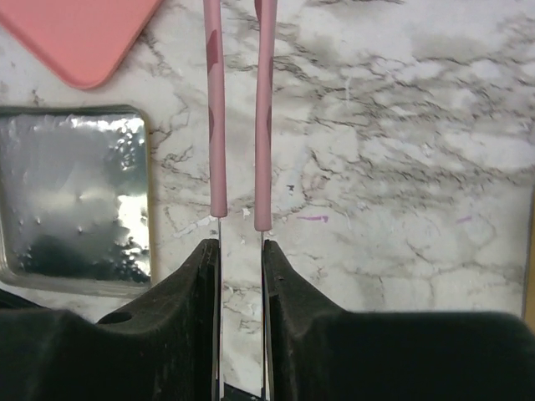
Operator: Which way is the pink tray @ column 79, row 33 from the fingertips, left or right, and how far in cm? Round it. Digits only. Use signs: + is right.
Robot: -16
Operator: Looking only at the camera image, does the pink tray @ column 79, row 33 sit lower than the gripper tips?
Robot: no
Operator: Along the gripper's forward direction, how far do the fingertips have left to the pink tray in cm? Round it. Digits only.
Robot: 25
